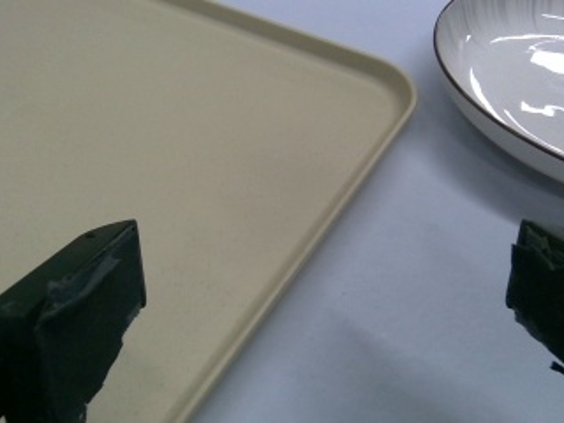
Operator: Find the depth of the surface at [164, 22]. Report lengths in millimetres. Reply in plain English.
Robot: The image puts the surface at [164, 22] at a depth of 269 mm.
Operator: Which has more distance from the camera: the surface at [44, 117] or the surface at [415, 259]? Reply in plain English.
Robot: Between the surface at [415, 259] and the surface at [44, 117], the object deeper in the scene is the surface at [44, 117].
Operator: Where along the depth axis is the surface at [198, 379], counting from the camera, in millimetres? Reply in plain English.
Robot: The image puts the surface at [198, 379] at a depth of 132 mm.
